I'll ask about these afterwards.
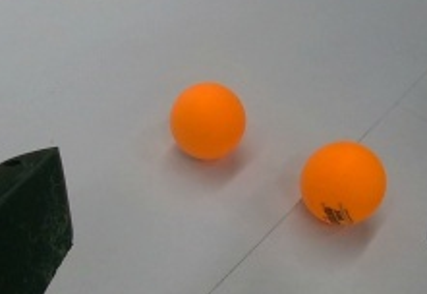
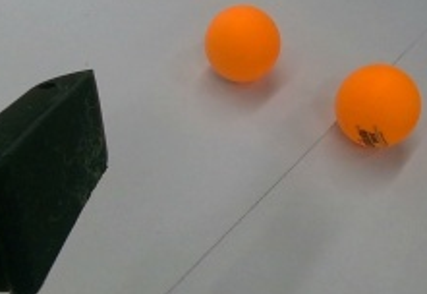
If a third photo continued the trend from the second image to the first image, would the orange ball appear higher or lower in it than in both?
lower
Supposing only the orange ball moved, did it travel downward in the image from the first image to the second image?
no
